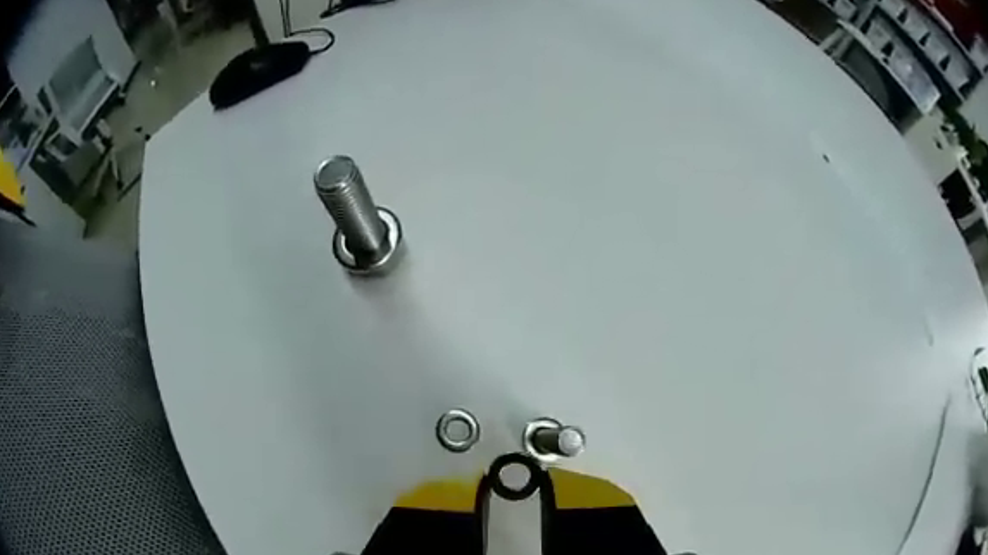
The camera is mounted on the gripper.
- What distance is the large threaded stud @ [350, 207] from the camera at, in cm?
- Somewhere near 13.6 cm.
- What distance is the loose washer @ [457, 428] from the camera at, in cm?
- Somewhere near 15.7 cm.
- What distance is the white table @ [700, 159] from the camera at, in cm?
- Somewhere near 21.8 cm.
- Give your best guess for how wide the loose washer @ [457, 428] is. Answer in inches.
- Close to 0.8 in.
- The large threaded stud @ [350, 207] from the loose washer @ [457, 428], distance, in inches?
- It comes to 4.2 in.
